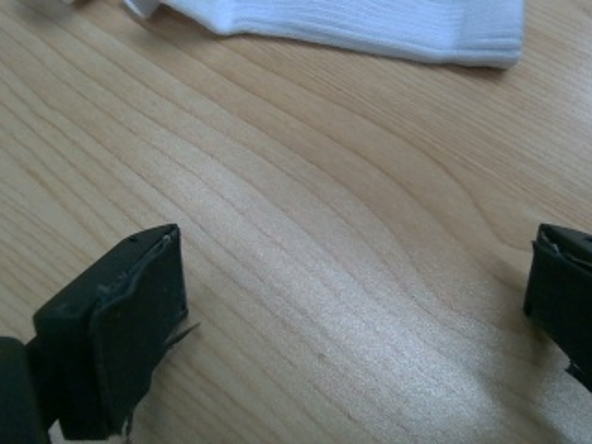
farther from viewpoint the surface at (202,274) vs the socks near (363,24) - The socks near (363,24)
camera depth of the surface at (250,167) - 0.122m
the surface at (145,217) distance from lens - 0.116m
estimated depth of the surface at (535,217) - 0.109m
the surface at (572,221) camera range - 0.108m
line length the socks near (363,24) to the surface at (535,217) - 0.092m
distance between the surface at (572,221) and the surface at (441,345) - 0.053m
